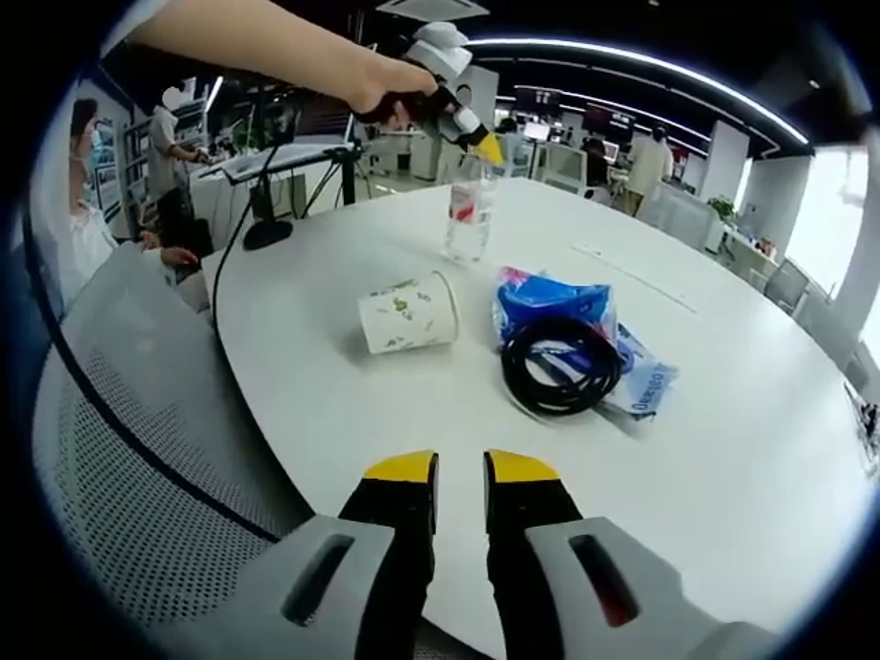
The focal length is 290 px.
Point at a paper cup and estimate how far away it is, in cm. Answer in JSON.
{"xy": [410, 315], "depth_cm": 24.3}
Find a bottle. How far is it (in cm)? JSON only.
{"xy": [472, 200], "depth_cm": 35.0}
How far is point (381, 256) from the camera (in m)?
0.420
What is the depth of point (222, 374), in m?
0.222
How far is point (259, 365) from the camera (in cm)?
23.6
